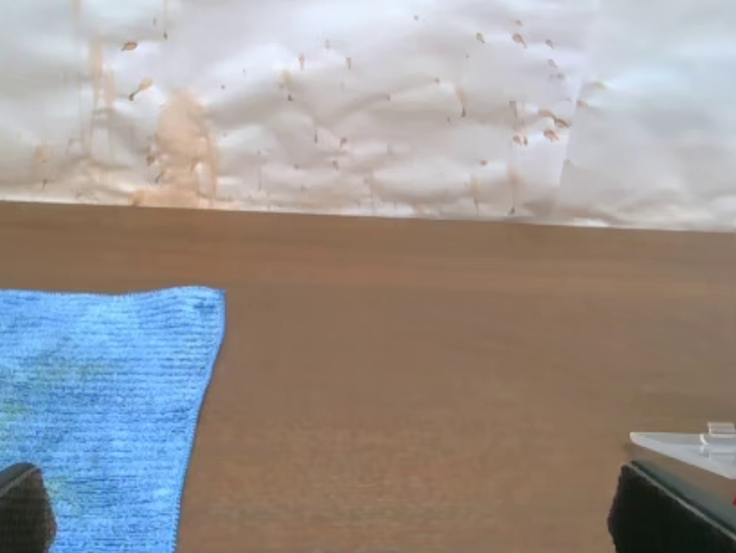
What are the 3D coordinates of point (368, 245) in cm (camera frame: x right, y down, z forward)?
(-0.1, -2.9, 56.4)

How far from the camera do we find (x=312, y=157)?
0.598 meters

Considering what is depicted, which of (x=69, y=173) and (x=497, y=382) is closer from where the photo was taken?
(x=497, y=382)

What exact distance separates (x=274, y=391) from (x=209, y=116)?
1.061ft

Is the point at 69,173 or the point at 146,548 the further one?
the point at 69,173

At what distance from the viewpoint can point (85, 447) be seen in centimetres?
30.6

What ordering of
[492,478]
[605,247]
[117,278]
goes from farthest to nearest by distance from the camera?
[605,247]
[117,278]
[492,478]

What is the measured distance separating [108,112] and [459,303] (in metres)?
0.384

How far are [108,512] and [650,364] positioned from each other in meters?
0.373

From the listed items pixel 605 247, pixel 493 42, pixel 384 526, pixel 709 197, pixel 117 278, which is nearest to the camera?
pixel 384 526

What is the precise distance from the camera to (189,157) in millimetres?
585

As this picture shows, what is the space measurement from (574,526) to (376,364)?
6.12 inches

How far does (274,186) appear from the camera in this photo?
1.996 ft

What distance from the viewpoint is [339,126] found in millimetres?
588

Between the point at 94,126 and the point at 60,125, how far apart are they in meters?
0.034

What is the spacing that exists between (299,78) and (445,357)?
312 mm

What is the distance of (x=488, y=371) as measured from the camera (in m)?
0.412

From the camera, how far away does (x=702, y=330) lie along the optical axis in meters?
0.489

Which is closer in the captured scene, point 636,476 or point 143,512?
point 636,476

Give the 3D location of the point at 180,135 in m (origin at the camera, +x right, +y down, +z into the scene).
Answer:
(-0.189, -0.141, 0.575)

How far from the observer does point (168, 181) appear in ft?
1.946

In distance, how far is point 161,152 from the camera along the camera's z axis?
0.580 m

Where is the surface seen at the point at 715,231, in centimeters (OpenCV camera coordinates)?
(38.0, -4.9, 67.6)
